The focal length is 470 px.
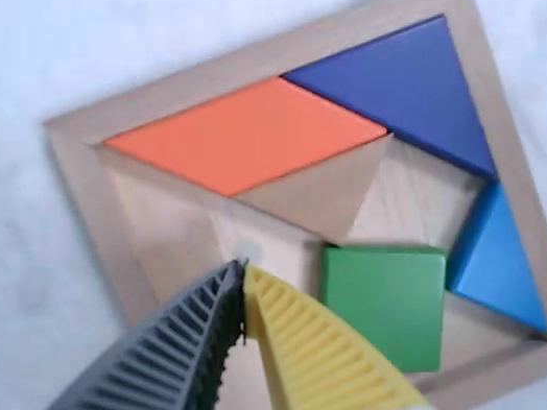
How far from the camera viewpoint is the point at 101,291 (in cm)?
13.9

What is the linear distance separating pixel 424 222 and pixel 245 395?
7.4 cm

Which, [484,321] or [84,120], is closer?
[84,120]

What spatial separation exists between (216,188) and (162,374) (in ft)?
0.172

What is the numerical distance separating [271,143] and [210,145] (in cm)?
1.6

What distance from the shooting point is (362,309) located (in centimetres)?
13.4

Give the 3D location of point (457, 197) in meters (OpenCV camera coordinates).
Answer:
(0.055, -0.002, 0.141)

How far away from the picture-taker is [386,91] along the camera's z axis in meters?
0.127

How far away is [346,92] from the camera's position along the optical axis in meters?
0.126

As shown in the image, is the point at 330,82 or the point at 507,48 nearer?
the point at 330,82

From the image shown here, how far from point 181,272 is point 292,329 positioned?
46 mm

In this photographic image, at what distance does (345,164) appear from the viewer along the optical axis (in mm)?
128

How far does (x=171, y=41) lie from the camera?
0.136 meters

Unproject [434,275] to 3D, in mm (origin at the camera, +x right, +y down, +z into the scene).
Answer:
(45, 20, 134)

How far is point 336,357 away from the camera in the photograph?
0.093 meters

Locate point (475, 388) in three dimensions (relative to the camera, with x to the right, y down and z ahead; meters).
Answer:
(0.060, 0.054, 0.142)

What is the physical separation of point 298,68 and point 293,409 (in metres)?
0.083

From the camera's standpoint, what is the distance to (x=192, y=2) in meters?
0.136

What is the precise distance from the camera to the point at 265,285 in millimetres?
116

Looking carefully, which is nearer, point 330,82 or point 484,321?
point 330,82
